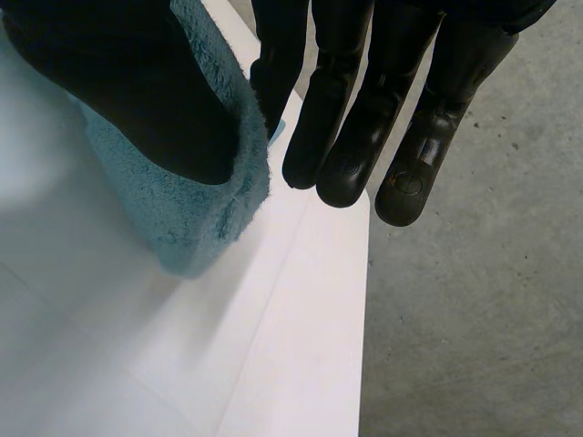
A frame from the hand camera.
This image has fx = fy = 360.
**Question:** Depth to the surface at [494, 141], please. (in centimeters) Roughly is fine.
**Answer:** approximately 59 cm

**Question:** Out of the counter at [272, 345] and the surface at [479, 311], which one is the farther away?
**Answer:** the surface at [479, 311]

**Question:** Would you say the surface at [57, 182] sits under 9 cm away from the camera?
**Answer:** nope

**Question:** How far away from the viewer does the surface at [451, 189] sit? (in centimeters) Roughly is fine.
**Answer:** approximately 65 cm

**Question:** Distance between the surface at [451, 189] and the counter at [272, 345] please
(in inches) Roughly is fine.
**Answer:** approximately 20 in

